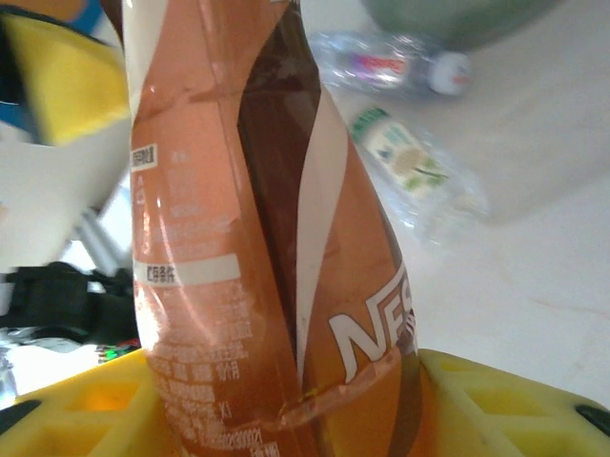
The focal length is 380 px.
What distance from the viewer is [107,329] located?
439mm

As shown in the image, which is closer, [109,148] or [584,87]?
[584,87]

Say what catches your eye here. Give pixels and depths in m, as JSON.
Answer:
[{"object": "white-capped bottle", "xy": [391, 65], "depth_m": 0.321}, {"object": "green-labelled bottle", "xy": [412, 169], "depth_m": 0.264}]

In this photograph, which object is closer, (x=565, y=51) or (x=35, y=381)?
(x=565, y=51)

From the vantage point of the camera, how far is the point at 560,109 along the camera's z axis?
0.913ft

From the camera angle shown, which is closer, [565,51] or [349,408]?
[349,408]

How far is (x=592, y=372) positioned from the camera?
0.221 metres

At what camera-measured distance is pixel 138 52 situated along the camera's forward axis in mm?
59

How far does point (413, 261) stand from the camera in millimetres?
306

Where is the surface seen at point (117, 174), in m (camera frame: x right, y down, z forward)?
(-0.353, -0.102, 0.709)

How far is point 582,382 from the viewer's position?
0.222 metres

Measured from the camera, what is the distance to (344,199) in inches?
2.45

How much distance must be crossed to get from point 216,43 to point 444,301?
0.270 metres

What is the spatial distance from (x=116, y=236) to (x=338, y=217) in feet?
2.035

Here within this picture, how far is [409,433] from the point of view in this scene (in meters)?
0.068

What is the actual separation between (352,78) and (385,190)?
5.86 inches

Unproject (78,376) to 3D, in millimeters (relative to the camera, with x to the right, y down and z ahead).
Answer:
(-43, 29, 71)

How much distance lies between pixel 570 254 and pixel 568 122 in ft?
0.331
